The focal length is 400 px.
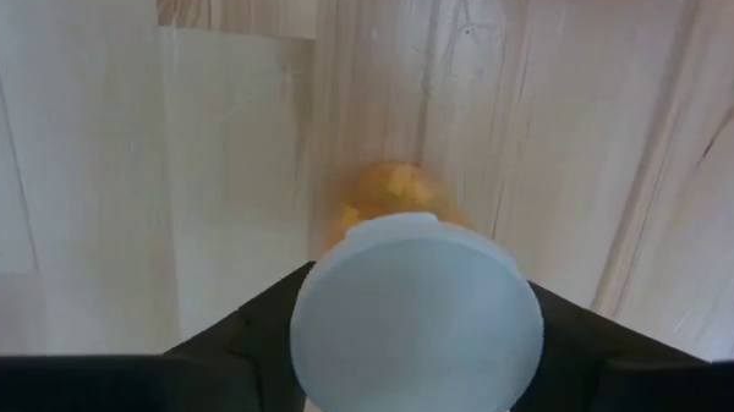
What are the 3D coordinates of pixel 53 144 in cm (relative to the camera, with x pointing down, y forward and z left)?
(-1.8, 11.6, 9.4)

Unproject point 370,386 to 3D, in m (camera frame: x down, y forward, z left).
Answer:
(0.034, 0.074, -0.001)

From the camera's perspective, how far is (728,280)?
0.159 meters

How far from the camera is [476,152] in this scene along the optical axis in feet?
0.429

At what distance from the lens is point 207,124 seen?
4.67 inches

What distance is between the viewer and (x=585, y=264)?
0.490 ft

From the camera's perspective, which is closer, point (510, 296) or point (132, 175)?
point (510, 296)

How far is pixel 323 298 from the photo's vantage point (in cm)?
7.0

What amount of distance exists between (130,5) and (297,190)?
6.9 cm

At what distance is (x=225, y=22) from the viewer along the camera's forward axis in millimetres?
111

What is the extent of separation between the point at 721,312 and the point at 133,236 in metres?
0.226

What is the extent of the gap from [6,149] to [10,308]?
0.056m

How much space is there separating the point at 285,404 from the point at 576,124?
12.0cm

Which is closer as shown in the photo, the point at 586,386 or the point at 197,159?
the point at 586,386

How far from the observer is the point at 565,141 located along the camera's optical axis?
0.436 feet

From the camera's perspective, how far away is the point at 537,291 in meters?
0.083

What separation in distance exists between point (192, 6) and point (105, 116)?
0.041 metres

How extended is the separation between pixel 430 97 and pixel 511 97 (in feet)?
0.087

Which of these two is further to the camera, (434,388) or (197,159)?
(197,159)

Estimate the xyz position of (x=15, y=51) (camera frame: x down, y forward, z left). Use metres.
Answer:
(-0.043, 0.107, 0.097)

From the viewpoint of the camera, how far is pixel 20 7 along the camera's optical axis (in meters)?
0.104
